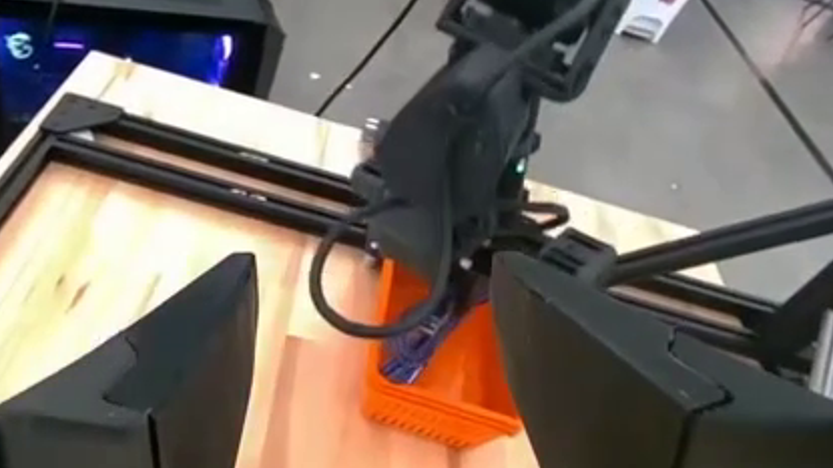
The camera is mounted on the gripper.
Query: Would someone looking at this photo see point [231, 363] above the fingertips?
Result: no
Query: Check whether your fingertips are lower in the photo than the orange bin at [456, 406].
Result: no
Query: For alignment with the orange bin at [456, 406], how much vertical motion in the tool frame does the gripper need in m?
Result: 0.244 down
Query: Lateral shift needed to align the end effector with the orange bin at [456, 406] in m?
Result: 0.081 right
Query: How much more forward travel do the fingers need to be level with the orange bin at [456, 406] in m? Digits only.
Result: 0.264
